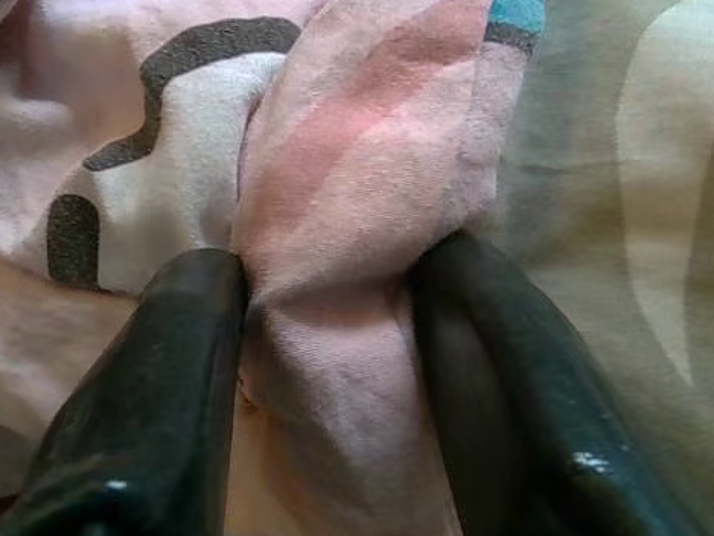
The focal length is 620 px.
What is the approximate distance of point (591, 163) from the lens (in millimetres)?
105

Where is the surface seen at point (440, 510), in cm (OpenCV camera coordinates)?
(1.3, 3.7, 9.7)

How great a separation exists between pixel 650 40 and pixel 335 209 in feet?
0.23

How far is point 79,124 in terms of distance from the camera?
12.2cm

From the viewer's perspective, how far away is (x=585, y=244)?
4.01 inches

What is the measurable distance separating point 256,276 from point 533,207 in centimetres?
4.8

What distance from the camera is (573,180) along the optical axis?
10.4 centimetres

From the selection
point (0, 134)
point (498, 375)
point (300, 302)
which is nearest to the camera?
point (498, 375)

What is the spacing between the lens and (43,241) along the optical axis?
0.12 metres

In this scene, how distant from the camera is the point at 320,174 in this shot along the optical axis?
87 millimetres

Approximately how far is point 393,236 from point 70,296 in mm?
76

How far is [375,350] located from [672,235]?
5.2cm

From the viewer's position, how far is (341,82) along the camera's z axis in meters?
0.09

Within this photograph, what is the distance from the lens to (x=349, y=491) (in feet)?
0.31

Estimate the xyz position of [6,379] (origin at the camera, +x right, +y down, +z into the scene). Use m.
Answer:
(-0.082, 0.026, 0.139)

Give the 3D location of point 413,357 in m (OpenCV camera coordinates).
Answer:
(0.008, 0.014, 0.095)

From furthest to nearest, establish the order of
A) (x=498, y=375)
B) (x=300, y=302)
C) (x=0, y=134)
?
(x=0, y=134) → (x=300, y=302) → (x=498, y=375)

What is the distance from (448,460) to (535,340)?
22 mm

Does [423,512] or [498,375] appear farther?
[423,512]

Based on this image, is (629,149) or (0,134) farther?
(0,134)

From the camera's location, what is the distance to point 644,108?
105mm

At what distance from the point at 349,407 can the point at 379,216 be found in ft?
0.09
